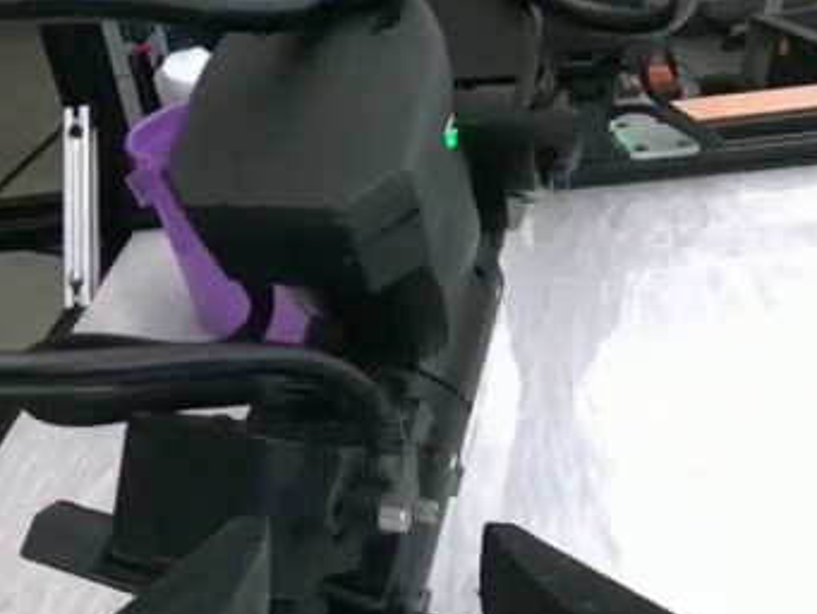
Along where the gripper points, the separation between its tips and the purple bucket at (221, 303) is 343 mm.
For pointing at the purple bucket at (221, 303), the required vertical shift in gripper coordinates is down.
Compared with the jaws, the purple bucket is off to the left.
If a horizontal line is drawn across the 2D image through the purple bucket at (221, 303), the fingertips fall below it.
